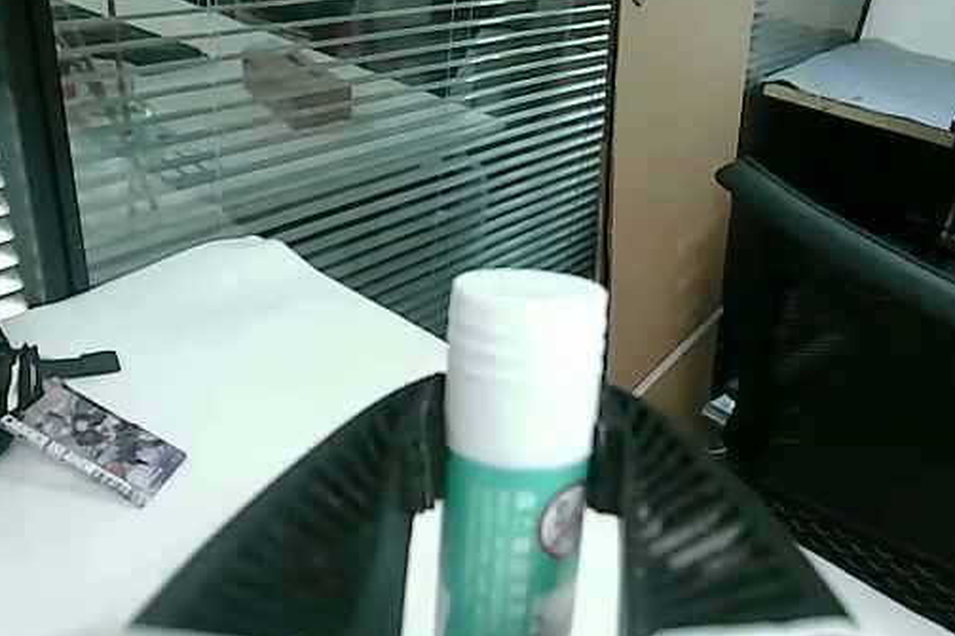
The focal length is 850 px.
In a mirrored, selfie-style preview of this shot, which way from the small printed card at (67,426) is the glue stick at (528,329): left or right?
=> left
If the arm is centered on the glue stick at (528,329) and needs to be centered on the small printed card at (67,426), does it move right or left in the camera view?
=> left
